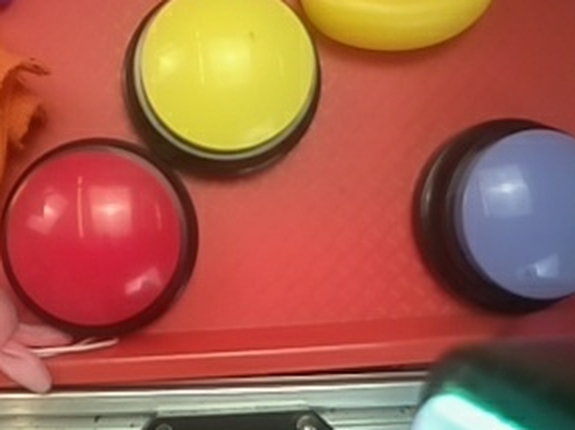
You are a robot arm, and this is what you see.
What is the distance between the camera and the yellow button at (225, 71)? approximately 10.7 inches
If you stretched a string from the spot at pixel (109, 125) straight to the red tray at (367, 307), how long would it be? approximately 5.6 inches
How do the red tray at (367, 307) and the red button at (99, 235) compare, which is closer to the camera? the red button
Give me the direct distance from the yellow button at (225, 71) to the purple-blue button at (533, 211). approximately 5.5 inches
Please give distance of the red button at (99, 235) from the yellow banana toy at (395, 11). approximately 6.3 inches
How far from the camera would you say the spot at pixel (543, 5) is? approximately 13.2 inches
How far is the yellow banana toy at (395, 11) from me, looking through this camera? approximately 11.6 inches
